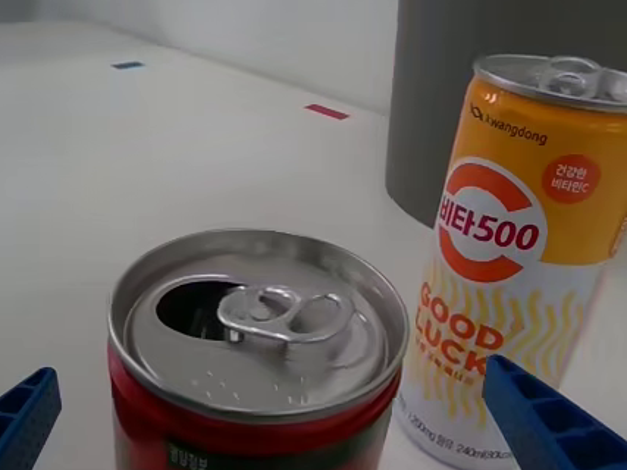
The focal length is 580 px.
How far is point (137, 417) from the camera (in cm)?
8.9
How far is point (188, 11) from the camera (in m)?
0.72
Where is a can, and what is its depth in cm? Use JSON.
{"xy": [535, 191], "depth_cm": 14.9}
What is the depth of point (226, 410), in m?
0.08
